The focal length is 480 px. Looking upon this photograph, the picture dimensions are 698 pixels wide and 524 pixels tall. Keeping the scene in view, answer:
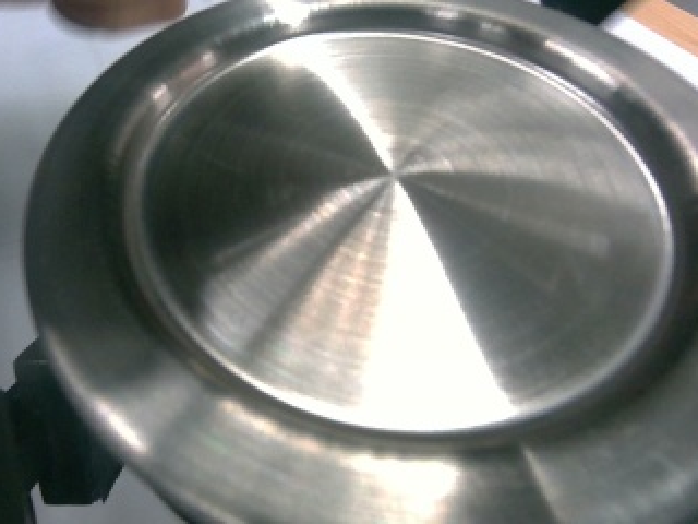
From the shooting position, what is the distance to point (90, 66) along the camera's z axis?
0.303 meters

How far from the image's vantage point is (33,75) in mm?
290

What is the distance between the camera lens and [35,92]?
0.282m

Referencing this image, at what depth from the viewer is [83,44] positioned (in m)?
0.316

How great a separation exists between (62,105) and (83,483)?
11.14 inches

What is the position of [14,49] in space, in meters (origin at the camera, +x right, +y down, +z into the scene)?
(-0.227, -0.145, 0.301)

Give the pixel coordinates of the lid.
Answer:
[393,239]

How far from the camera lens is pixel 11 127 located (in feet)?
0.859

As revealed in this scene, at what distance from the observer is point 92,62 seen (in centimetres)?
30.6

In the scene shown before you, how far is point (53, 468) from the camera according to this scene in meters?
0.065

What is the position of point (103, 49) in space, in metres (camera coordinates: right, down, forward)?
(-0.171, -0.148, 0.315)

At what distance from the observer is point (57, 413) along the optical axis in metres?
0.064
